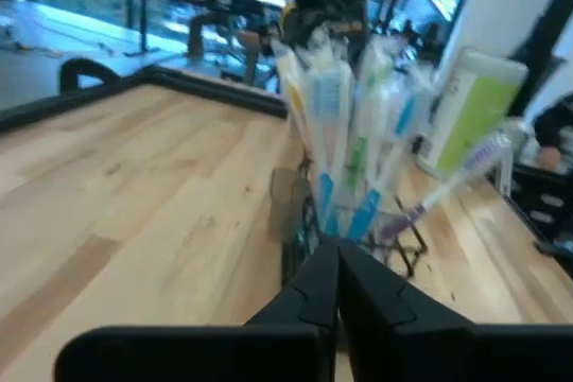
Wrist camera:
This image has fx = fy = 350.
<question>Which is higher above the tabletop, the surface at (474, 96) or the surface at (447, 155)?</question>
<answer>surface at (474, 96)</answer>
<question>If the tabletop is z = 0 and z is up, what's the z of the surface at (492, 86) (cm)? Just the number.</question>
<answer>17.7</answer>
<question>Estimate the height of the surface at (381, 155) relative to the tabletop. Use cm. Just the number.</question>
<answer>15.2</answer>
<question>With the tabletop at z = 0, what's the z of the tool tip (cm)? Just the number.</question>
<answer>15.3</answer>
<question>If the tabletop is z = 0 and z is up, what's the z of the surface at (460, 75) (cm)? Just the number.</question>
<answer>17.7</answer>
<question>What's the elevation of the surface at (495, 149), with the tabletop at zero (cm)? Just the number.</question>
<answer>16.9</answer>
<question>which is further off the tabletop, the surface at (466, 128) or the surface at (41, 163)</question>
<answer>surface at (466, 128)</answer>
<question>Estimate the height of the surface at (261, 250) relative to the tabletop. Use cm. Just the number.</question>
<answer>0.0</answer>
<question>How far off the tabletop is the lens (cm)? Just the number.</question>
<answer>21.9</answer>
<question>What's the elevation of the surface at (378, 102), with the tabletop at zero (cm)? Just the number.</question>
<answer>18.1</answer>
